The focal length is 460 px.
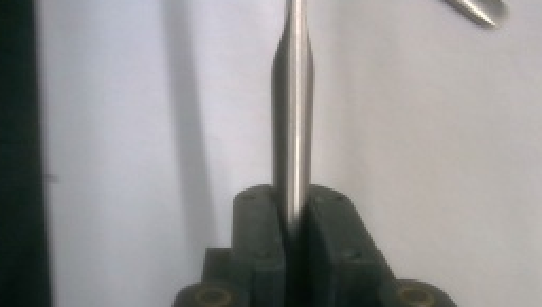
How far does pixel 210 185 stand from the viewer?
147mm

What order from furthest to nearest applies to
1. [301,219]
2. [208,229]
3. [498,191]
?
[498,191] → [208,229] → [301,219]

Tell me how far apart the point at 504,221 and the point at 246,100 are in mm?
98

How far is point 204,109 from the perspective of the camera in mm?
154

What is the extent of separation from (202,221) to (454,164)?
90 mm

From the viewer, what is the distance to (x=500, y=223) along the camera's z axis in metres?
0.161

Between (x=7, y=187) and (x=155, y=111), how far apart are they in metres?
0.078

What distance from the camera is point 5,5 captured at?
0.650ft

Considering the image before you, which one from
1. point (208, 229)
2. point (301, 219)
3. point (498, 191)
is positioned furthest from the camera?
point (498, 191)

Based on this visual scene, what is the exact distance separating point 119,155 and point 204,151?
0.088 ft

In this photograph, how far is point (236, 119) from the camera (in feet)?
0.508

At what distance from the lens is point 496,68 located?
0.583 feet

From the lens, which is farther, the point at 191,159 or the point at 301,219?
the point at 191,159

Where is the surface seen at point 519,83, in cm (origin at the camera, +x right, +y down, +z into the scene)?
(9.2, -2.6, 17.8)

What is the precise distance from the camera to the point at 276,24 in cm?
16.7

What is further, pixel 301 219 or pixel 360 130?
pixel 360 130

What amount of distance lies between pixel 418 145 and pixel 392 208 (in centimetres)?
2.5

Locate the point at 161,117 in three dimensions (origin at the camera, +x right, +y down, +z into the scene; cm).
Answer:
(-3.6, -1.2, 15.1)

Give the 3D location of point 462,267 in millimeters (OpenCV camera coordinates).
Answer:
(64, 38, 154)

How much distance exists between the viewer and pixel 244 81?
6.26 inches

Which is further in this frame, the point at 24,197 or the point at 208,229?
the point at 24,197

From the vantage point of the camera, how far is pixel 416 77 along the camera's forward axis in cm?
17.1
